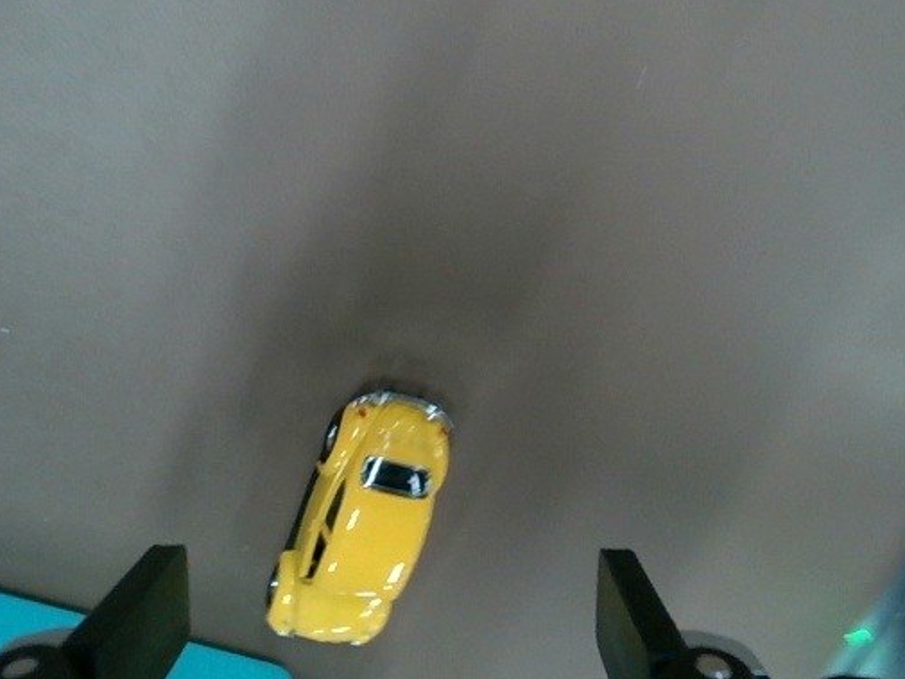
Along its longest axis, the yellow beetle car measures 93 millimetres.
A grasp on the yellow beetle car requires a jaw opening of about 46 millimetres.
